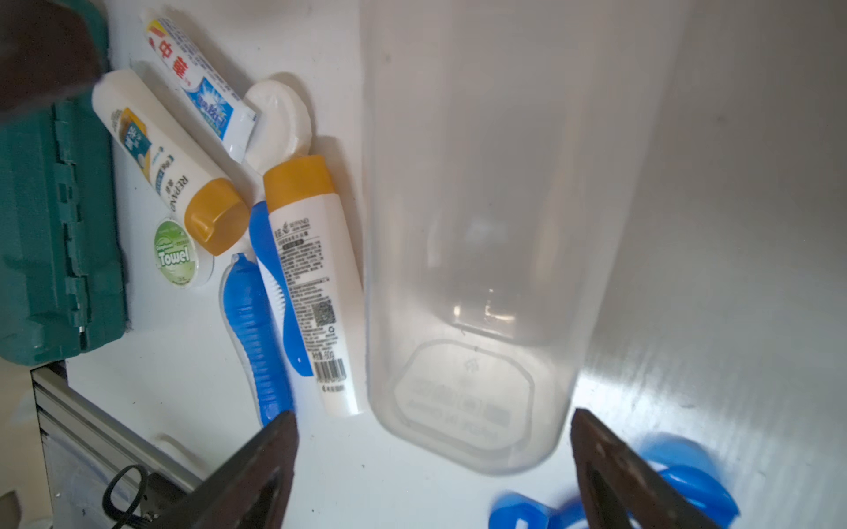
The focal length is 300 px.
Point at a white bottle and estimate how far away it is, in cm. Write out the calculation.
Location: (304, 203)
Edges: (291, 160), (358, 413)
Span in pixels = sqrt((358 - 291)^2 + (413 - 160)^2) = 262 px
Real span: about 12.0 cm
Depth = focal length * real span / span in pixels = 300 * 12.0 / 262 = 13.7 cm
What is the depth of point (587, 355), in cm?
12.4
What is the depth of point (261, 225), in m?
0.159
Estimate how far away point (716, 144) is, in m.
0.099
